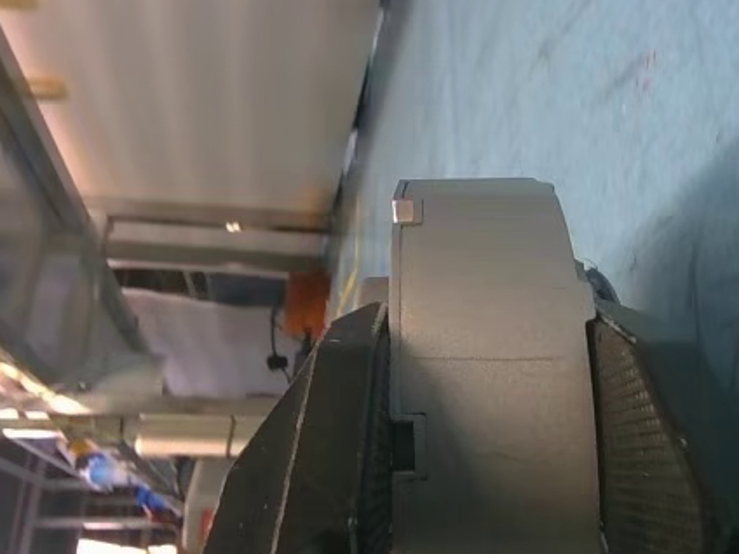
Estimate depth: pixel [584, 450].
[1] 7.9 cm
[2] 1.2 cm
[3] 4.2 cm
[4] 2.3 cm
1
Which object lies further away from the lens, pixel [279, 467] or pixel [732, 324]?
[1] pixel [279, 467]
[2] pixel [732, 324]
2
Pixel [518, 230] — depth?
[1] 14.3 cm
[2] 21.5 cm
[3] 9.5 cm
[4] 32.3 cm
3
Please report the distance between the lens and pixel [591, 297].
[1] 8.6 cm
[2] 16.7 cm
1
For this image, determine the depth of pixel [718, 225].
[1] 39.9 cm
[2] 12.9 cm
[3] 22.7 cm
2
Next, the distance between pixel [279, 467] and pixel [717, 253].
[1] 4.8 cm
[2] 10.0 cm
2
